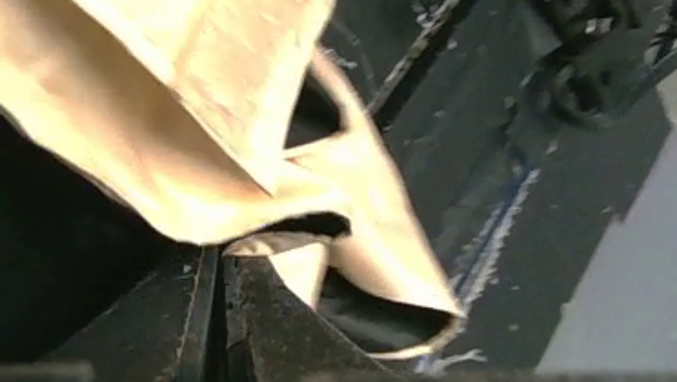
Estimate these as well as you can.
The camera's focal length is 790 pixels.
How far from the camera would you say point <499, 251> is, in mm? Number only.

292

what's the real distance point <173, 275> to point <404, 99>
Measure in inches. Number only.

6.2

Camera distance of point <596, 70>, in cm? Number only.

31.6

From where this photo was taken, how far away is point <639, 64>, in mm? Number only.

336

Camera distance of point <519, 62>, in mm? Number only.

299

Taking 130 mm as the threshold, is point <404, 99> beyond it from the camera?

yes

